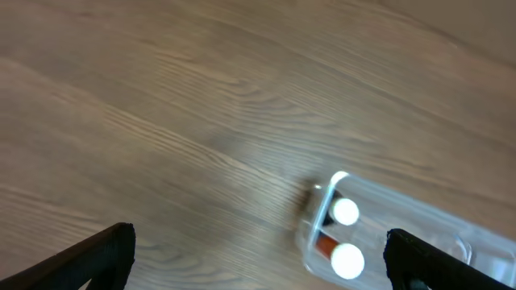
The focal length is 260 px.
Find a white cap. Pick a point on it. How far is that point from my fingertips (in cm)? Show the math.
Where the fingertips would meet: pixel (256, 238), depth ≈ 9.5 cm
White cap: pixel (348, 262), depth ≈ 27.6 cm
Forward = object depth - fingertip depth = 27.6 - 9.5 = 18.1 cm
Right of the fingertips ≈ 9.6 cm
Down from the fingertips ≈ 9.0 cm
Total distance = sqrt(forward^2 + right^2 + down^2) = sqrt(18.1^2 + 9.6^2 + 9.0^2) = 22.4 cm
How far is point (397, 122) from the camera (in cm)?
45.9
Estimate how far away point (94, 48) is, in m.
0.414
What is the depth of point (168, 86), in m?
0.419
